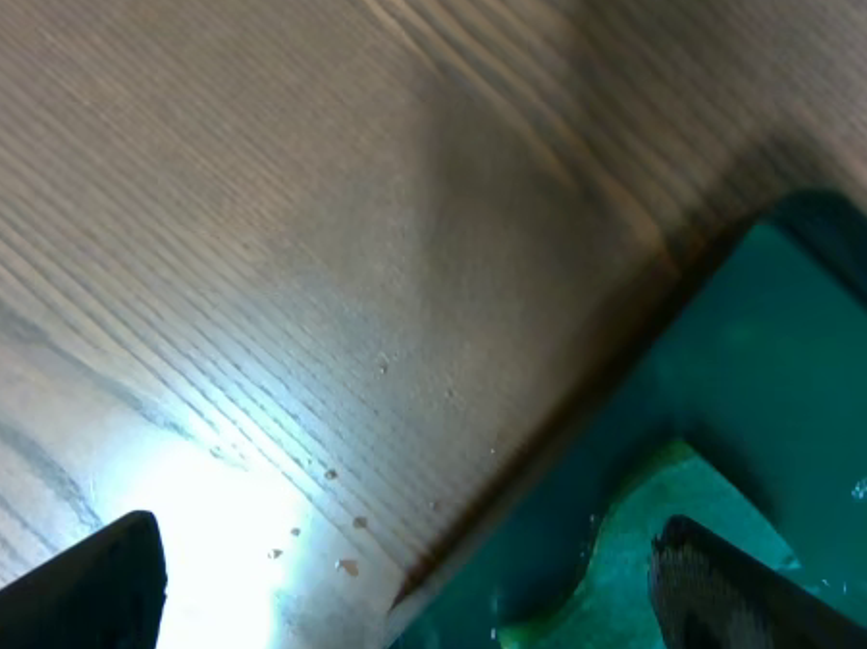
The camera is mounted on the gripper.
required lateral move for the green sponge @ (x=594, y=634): right
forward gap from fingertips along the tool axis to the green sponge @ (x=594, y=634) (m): 0.118
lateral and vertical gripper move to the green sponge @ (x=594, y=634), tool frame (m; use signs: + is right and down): [0.083, 0.172]
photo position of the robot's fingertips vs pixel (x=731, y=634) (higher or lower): higher
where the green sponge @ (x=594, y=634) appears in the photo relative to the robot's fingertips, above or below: below
